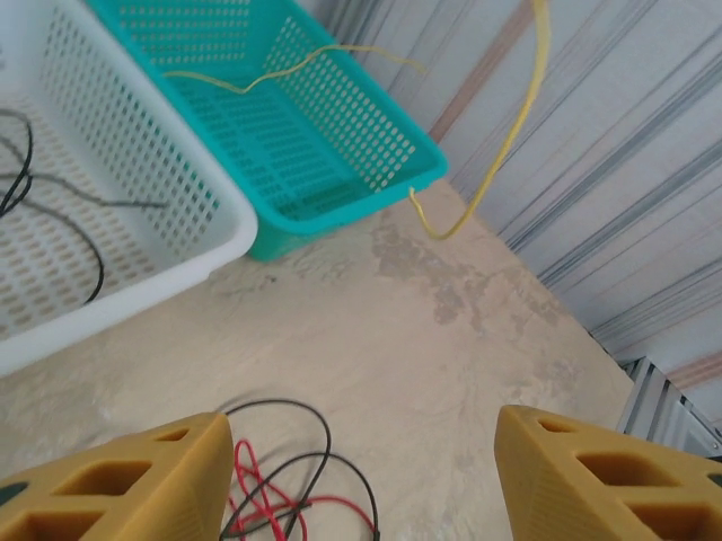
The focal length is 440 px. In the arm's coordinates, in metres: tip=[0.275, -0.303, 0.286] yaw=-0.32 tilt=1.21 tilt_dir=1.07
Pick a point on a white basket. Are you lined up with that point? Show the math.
White basket: pixel (108, 134)
Going straight down, the gripper lands: below the picture
Offset right in the picture: about -0.149 m
Offset up in the picture: about 0.307 m
Picture right, in the arm's axes = (cos(yaw), sin(yaw)) = (cos(-0.32), sin(-0.32)) = (0.949, -0.315)
Picture up, in the arm's axes = (-sin(yaw), cos(yaw)) = (0.315, 0.949)
Move = offset right * picture right + offset up * picture up = -0.149 * (0.949, -0.315) + 0.307 * (0.315, 0.949) = (-0.045, 0.338) m
New position = tip + move = (0.275, -0.303) + (-0.045, 0.338) = (0.230, 0.035) m
Distance to move = sqrt((-0.045)^2 + 0.338^2) = 0.341 m
Lined up (within 0.02 m)? 0.341 >= 0.02, so no
